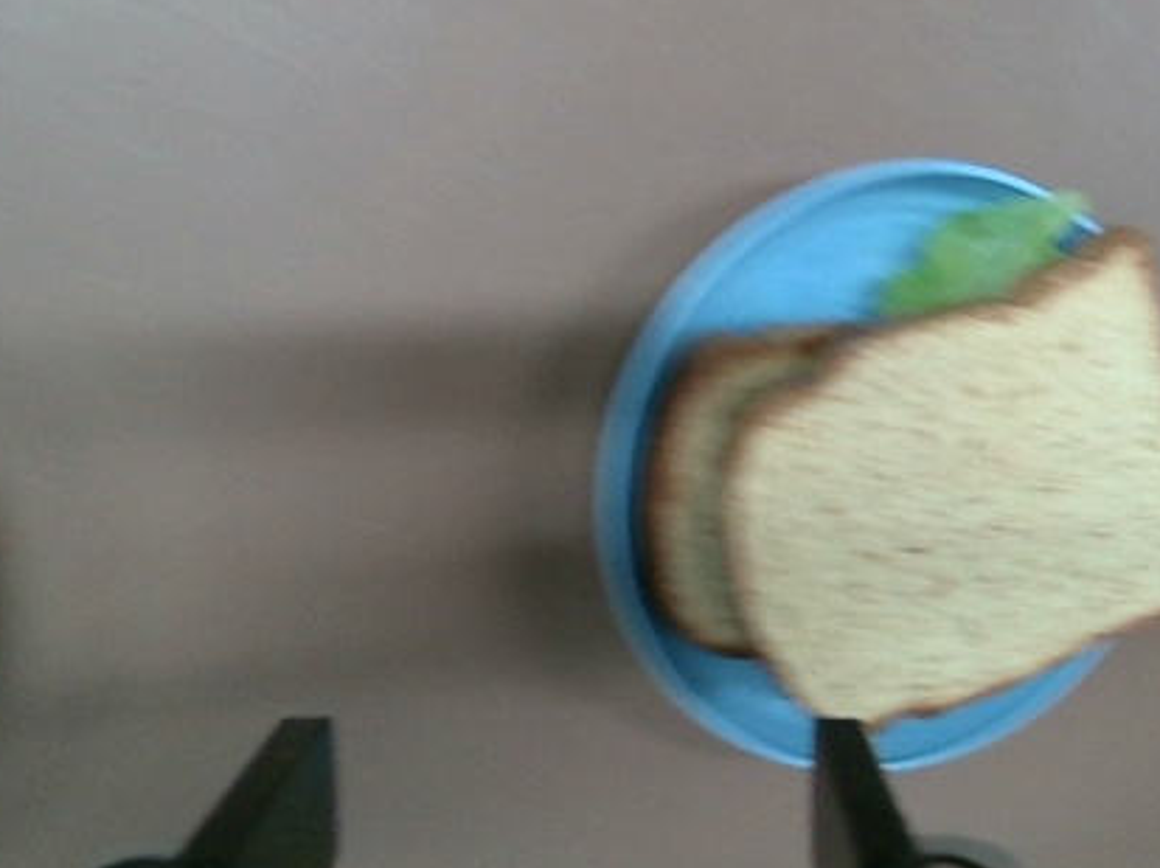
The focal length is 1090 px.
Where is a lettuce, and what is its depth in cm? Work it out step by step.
Pixel: (987, 248)
Edge pixels: (888, 278), (1092, 227)
Size in pixels = sqrt((1092 - 888)**2 + (278 - 227)**2) = 210 px
Actual size ~ 6.4 cm
Depth = focal length * actual size / size in pixels = 1090 * 6.4 / 210 = 33.2 cm
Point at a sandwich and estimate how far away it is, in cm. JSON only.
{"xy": [970, 478], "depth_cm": 28.0}
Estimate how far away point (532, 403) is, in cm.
33.0
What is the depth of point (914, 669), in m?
0.288
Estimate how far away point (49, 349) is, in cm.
29.1
